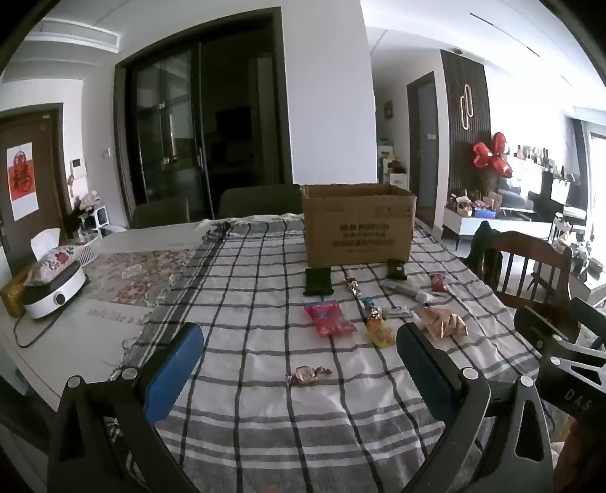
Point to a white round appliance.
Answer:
(55, 292)

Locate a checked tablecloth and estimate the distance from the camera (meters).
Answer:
(264, 410), 0.204 meters

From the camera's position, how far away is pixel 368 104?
1359mm

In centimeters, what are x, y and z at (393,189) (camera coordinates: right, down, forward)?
(22.8, -14.6, 54.9)

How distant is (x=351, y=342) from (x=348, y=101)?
1562mm

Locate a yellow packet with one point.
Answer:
(381, 332)

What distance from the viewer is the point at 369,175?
1.561m

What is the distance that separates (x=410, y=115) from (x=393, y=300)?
3675 millimetres

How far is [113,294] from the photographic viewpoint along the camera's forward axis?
41.8 cm

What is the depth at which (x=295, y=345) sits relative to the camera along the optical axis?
296 mm

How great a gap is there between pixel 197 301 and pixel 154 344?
0.411ft

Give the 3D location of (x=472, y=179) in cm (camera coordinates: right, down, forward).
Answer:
(199.6, -81.2, 215.5)

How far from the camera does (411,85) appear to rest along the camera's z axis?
2.652 metres

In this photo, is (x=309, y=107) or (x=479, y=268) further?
(x=309, y=107)

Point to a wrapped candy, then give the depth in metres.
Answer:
[308,375], 0.239 metres

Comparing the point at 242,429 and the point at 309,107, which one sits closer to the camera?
the point at 242,429

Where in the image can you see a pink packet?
(329, 318)

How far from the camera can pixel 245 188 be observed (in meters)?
0.967

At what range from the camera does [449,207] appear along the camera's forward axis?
7.254ft

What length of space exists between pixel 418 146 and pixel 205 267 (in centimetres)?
363.3

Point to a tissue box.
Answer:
(51, 254)

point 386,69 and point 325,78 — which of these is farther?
point 386,69

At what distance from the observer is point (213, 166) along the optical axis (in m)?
1.703
